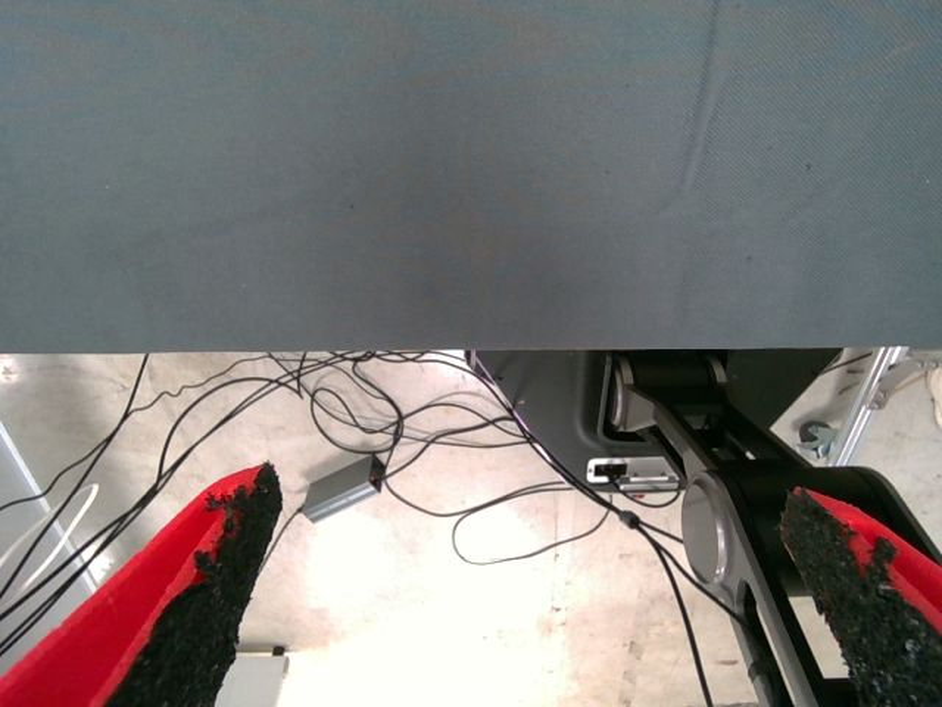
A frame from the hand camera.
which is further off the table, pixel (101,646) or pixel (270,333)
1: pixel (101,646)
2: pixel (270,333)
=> 1
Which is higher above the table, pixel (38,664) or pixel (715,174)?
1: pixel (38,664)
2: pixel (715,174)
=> 1
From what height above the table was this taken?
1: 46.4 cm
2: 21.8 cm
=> 2
